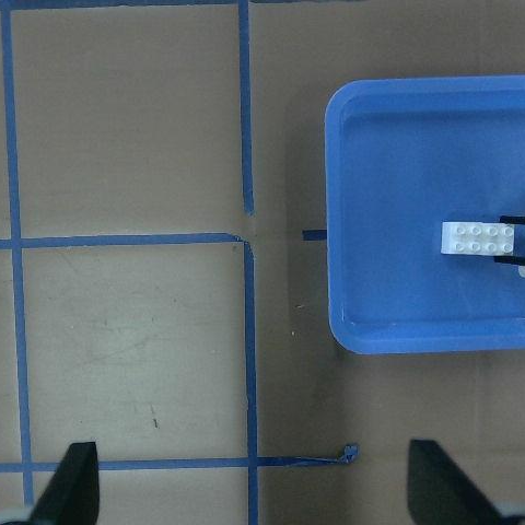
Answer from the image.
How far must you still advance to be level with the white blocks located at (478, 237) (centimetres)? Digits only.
35.4

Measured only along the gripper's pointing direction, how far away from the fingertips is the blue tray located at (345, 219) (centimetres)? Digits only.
37.4

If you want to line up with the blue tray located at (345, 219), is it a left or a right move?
right

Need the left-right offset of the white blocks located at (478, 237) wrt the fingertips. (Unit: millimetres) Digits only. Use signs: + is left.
-246

